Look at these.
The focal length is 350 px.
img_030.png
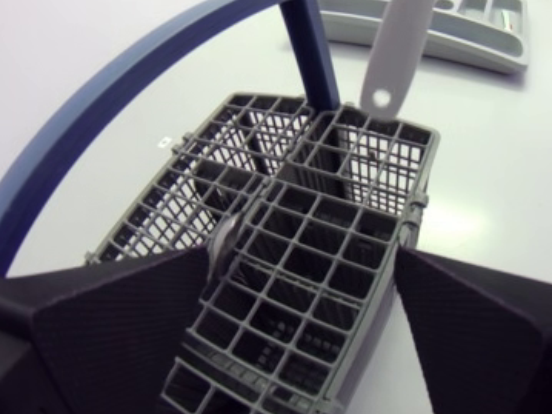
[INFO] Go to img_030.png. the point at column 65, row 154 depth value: 2.9 inches.
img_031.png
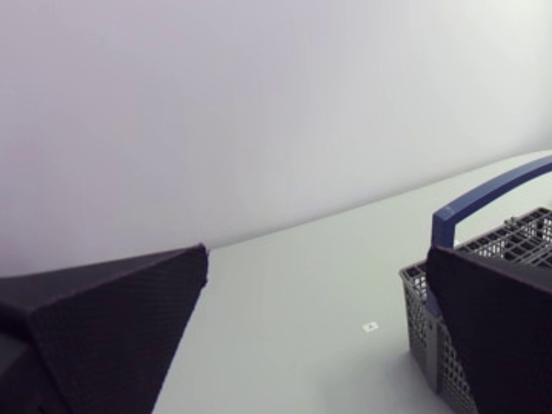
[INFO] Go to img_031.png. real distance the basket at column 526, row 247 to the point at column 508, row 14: 31.3 inches.
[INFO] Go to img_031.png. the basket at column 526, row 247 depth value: 11.5 inches.
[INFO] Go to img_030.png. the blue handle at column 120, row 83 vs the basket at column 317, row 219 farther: The basket.
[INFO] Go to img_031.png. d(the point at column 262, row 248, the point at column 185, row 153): 9.9 inches.
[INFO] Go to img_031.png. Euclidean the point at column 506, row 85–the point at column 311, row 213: 25.4 inches.
